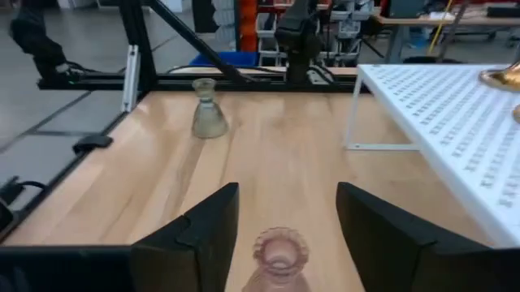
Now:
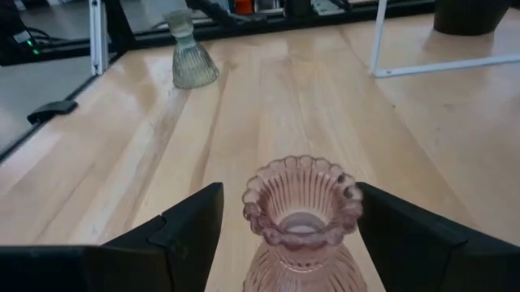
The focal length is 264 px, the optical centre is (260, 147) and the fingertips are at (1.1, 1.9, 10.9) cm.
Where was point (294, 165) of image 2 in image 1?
[279, 232]
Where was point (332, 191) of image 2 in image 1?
[296, 248]
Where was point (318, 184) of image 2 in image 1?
[290, 243]
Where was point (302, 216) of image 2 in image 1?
[280, 258]
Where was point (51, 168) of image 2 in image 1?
[98, 197]
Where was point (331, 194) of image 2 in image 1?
[295, 249]
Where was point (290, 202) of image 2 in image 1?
[275, 250]
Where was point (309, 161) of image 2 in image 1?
[286, 231]
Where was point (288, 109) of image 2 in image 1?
[279, 170]
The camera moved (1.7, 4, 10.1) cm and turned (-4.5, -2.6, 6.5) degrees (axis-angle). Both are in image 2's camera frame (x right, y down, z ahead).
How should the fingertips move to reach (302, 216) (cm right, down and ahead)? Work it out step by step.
Match in image 1: (280, 258)
Lens distortion: small, but the shift is too small to rely on once the turn is undone
Depth by eye ≈ 10.0 cm
Right of the camera = (x - centre x) · depth / focal length = (302 - 260) · 10.0 / 264 = 1.6 cm
Down from the camera = (y - centre y) · depth / focal length = (216 - 147) · 10.0 / 264 = 2.6 cm
Offset = (right, down, depth) - fingertips = (1.6, 2.6, 10.0) - (1.1, 1.9, 10.9) = (0.5, 0.7, -0.9) cm
Would the fingertips close on that exact spot? yes
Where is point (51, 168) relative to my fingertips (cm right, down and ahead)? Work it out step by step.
Match in image 1: (98, 197)
Lens distortion: small
Without the rotation = (98, 197) rotated by (4.5, 2.6, -6.5) degrees = (121, 191)
Disparity in x = 121 - 51 = 70 px
Pixels from centre = 121 - 260 = -139 px
Depth = (focal length · move right - pixels from centre · move ahead) / disparity = (264 · 1.7 - (-139) · 10.1) / 70 = (448.8 - (-1403.9)) / 70 = 1852.7 / 70 = 26.5 cm
Right of the camera ≈ -21.3 cm
Down from the camera ≈ 2.1 cm
Offset = (right, down, depth) - fingertips = (-21.3, 2.1, 26.5) - (1.1, 1.9, 10.9) = (-22.4, 0.2, 15.6) cm
Would the fingertips close on that exact spot? no
